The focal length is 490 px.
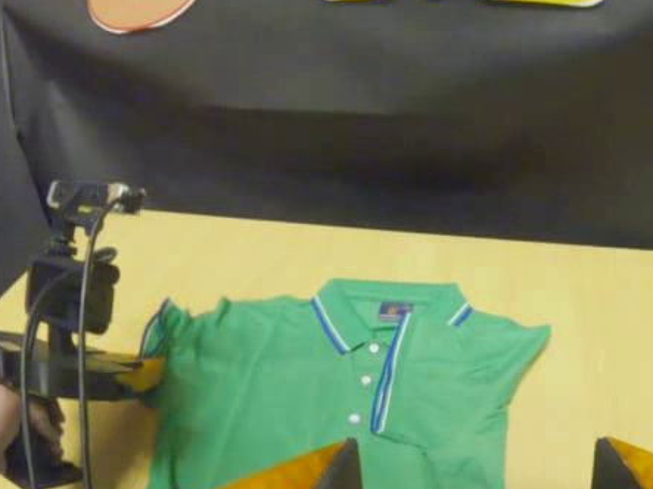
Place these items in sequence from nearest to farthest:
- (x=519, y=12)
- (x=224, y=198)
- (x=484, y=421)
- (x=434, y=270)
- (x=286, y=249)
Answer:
(x=484, y=421) → (x=519, y=12) → (x=434, y=270) → (x=286, y=249) → (x=224, y=198)

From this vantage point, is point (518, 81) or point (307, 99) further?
point (307, 99)

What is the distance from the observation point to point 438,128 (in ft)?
1.864

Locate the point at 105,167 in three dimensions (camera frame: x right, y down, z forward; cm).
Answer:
(-46.4, -16.8, 87.3)

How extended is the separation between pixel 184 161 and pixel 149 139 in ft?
0.286

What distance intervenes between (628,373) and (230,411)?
0.388m

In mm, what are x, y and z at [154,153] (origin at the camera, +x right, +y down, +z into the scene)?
(-319, -175, 791)

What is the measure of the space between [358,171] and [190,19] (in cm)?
36.6

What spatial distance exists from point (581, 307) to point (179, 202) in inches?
27.47

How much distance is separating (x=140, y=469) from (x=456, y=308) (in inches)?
15.08

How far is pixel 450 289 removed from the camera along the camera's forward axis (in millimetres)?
521

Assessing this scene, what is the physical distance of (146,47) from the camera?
65.5 centimetres

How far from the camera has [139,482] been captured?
0.357 metres

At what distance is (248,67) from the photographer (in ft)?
2.011

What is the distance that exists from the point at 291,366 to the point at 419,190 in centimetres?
33.2

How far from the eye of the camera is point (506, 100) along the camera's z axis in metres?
0.508

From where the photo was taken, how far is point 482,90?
0.511 meters

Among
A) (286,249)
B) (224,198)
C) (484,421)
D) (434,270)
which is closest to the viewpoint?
(484,421)

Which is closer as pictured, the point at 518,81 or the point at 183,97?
the point at 518,81

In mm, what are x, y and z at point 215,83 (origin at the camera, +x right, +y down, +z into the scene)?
(-178, -261, 650)

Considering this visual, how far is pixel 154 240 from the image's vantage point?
722 millimetres

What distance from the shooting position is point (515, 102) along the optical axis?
0.504 meters
